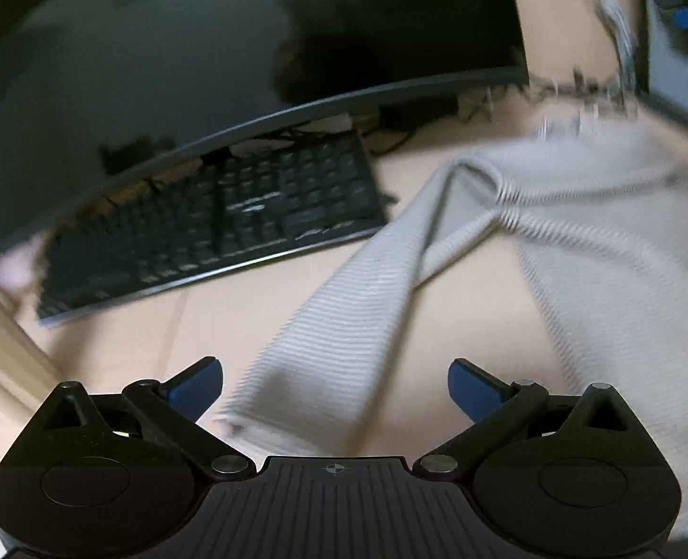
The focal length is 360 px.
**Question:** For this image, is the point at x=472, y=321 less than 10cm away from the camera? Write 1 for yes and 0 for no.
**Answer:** 0

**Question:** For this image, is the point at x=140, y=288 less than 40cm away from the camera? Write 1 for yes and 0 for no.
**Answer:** 1

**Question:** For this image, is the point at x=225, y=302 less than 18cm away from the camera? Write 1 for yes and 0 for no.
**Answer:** 0

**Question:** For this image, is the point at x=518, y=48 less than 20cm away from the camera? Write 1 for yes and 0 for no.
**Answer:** 0

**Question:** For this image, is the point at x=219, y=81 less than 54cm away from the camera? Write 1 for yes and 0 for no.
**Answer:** 1

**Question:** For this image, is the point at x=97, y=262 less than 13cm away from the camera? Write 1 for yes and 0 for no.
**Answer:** 0

